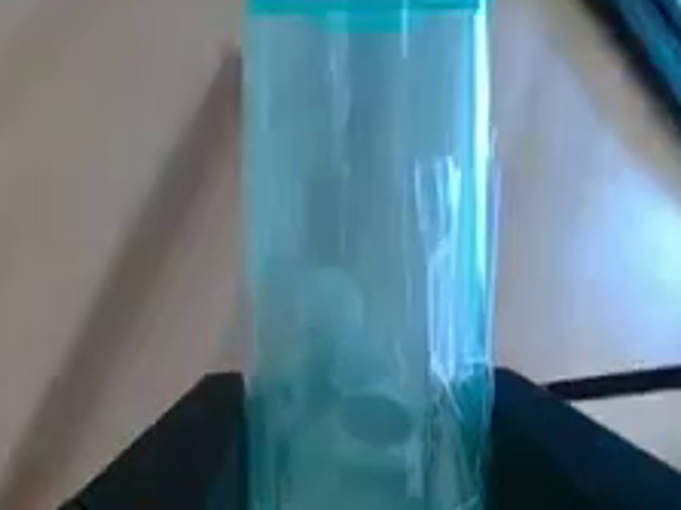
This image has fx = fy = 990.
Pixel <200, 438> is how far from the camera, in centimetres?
8.7 centimetres
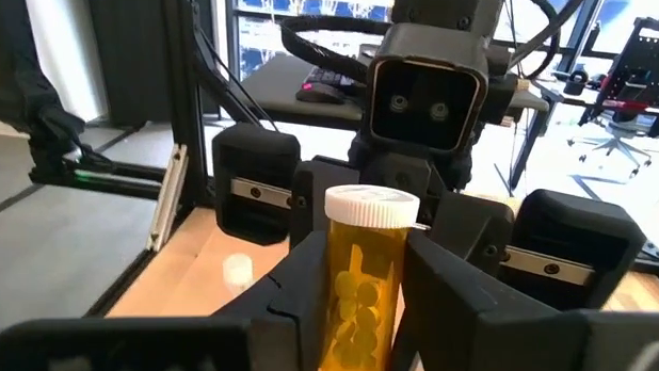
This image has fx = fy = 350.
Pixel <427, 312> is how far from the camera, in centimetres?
8.0 centimetres
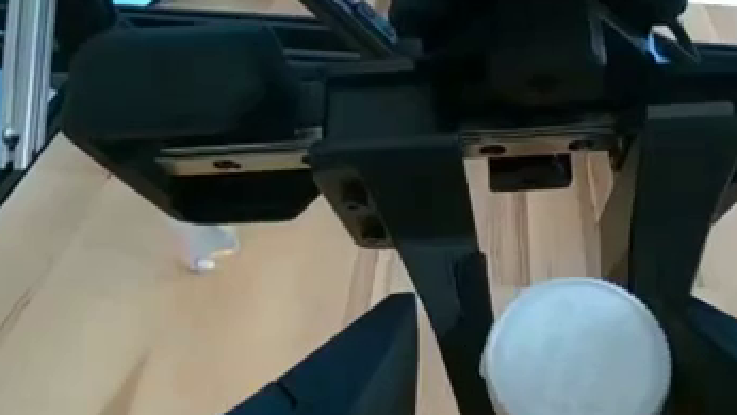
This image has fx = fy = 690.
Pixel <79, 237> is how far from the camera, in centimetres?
42.3 centimetres
